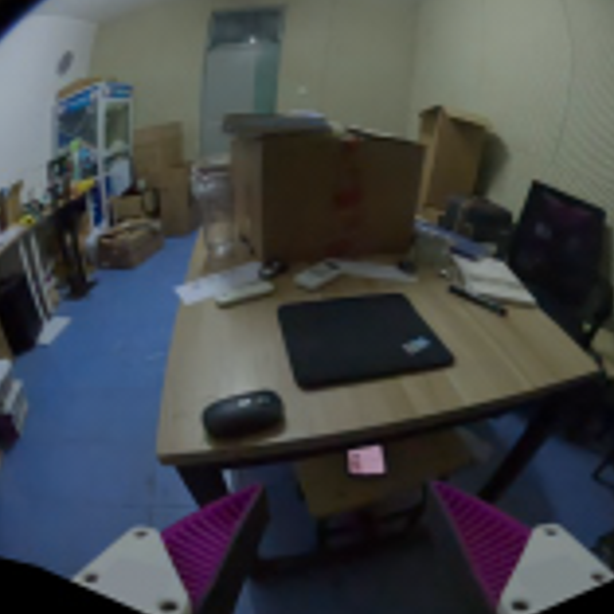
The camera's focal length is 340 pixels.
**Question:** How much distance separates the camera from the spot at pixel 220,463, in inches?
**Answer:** The z-distance from the camera to the spot at pixel 220,463 is 15.5 inches.

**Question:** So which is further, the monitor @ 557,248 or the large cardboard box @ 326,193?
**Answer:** Of the monitor @ 557,248 and the large cardboard box @ 326,193, the more distant from the viewpoint is the monitor.

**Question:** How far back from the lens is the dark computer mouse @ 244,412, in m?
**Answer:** The dark computer mouse @ 244,412 appears at a camera distance of 0.387 meters.

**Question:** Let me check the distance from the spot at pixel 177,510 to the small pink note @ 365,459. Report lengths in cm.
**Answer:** The real-world distance between the spot at pixel 177,510 and the small pink note @ 365,459 is approximately 72.7 centimeters.

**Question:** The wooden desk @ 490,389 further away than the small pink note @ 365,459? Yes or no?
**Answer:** no

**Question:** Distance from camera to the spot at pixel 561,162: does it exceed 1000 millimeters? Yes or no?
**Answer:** yes

